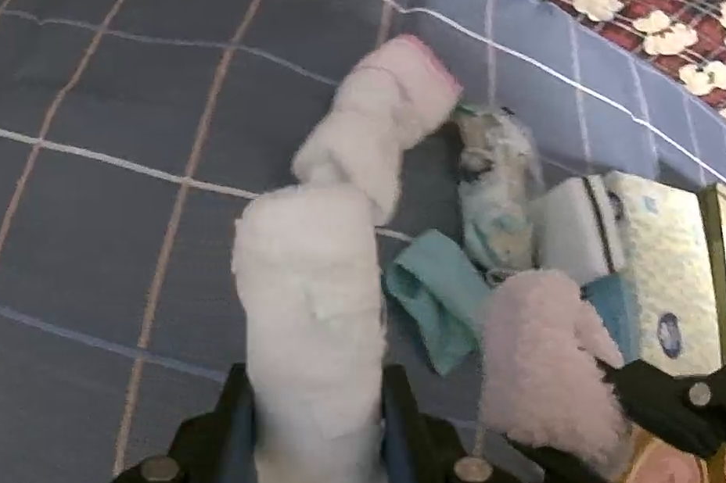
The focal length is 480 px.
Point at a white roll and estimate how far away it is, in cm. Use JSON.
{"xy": [307, 255], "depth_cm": 10.5}
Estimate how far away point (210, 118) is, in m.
0.256
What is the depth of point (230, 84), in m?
0.265
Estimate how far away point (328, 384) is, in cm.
10.1
